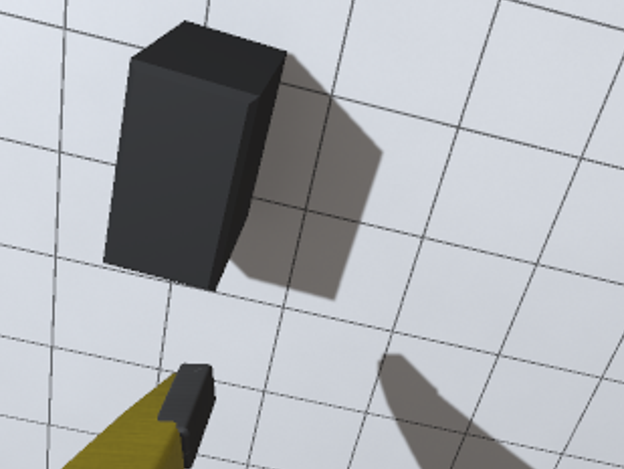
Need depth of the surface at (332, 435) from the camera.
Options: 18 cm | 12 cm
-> 18 cm
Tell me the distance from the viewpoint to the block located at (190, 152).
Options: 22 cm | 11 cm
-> 11 cm
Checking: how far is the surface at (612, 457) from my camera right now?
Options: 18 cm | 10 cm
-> 18 cm
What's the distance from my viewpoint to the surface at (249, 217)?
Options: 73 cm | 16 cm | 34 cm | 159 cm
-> 16 cm
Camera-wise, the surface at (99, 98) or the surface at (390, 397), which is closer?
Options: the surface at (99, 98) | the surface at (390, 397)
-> the surface at (99, 98)
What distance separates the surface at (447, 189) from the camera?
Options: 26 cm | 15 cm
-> 15 cm
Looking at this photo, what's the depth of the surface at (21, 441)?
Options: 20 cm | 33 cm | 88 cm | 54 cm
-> 20 cm
